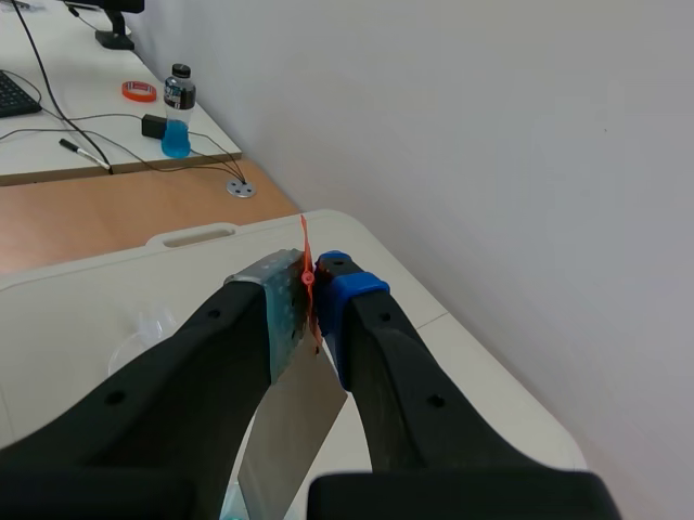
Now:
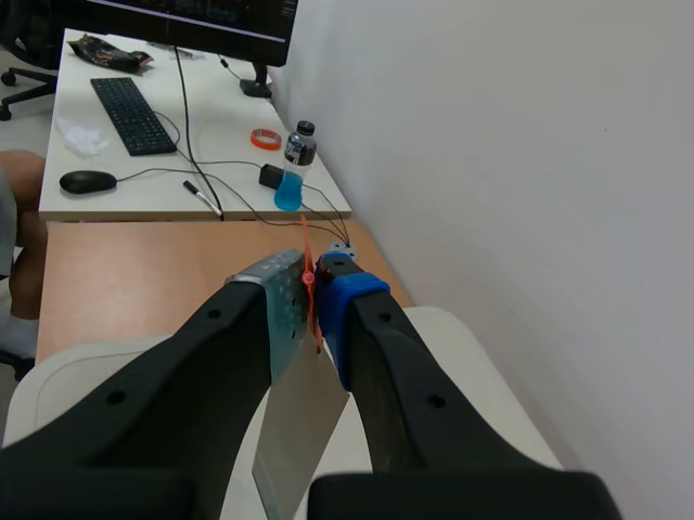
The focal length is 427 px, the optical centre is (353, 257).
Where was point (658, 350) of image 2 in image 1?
[500, 208]
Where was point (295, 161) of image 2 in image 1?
[177, 106]
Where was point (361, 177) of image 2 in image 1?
[245, 116]
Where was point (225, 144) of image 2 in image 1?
[95, 99]
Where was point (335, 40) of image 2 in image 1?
out of view
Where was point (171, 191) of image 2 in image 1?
[48, 150]
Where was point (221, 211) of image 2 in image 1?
[109, 165]
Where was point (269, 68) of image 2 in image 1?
[126, 16]
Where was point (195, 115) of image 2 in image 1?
[53, 71]
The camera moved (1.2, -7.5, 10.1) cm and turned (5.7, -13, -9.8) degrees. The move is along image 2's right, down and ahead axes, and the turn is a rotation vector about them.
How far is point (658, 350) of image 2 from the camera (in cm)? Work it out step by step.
Same point in image 1: (500, 208)
Lens distortion: small
Without the rotation = (500, 208) rotated by (-5.7, 13, 9.8) degrees = (622, 285)
Shift in y = 285 - 350 = -65 px
Pixels from centre = 285 - 257 = 28 px
Depth = (focal length * move down - pixels from centre * move ahead) / shift = (427 * (-7.5) - 28 * 10.1) / (-65) = (-3202.5 - 282.8) / (-65) = -3485.3 / (-65) = 53.6 cm
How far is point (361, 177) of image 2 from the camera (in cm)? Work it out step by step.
Same point in image 1: (245, 116)
Lens distortion: small
Without the rotation = (245, 116) rotated by (-5.7, 13, 9.8) degrees = (366, 157)
Shift in y = 157 - 177 = -20 px
Pixels from centre = 157 - 257 = -100 px
Depth = (focal length * move down - pixels from centre * move ahead) / shift = (427 * (-7.5) - (-100) * 10.1) / (-20) = (-3202.5 - (-1010)) / (-20) = -2192.5 / (-20) = 109.6 cm
